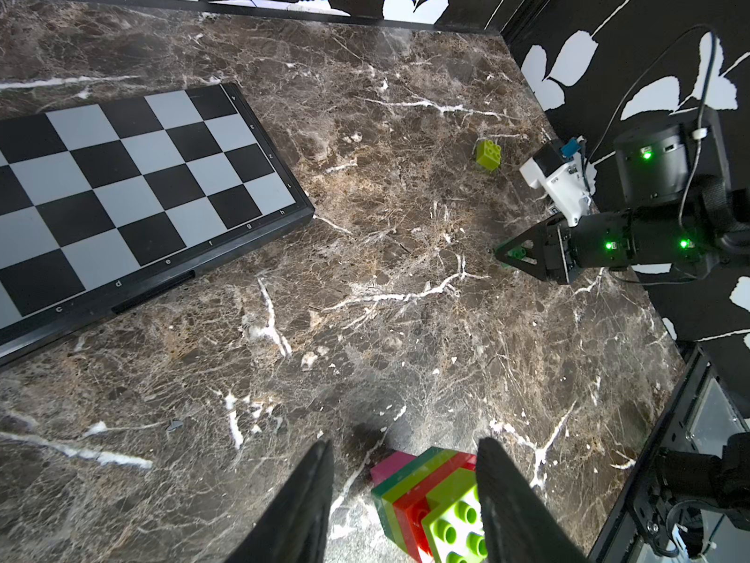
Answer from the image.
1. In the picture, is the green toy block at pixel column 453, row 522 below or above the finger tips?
Below
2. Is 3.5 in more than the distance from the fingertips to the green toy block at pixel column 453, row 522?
No
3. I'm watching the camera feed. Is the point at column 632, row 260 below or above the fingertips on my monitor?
Above
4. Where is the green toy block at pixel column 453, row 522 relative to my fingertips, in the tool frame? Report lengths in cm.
2.9 cm to the right; 10.7 cm down; 3.5 cm forward
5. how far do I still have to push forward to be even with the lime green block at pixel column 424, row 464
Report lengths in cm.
9.3 cm
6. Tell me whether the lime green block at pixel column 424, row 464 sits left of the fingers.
No
